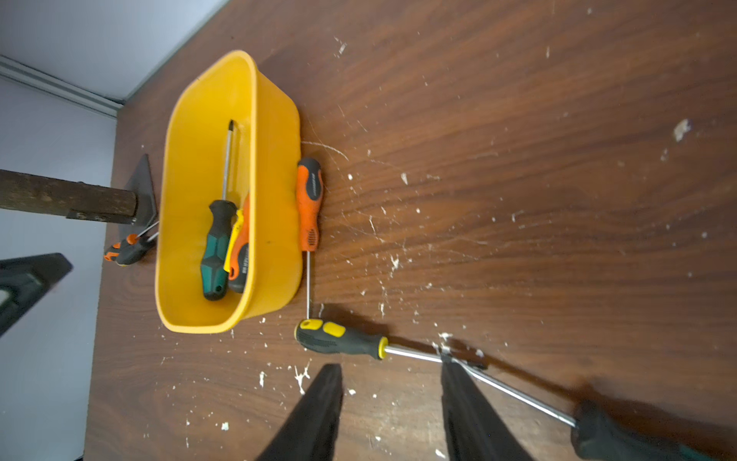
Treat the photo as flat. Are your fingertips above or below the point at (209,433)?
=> above
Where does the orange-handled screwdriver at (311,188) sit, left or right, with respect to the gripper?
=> left
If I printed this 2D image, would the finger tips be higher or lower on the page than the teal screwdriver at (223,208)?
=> lower
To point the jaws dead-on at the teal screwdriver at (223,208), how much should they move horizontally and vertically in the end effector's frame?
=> 0.193 m to the left, then 0.029 m down
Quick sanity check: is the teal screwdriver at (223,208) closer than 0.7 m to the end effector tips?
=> yes
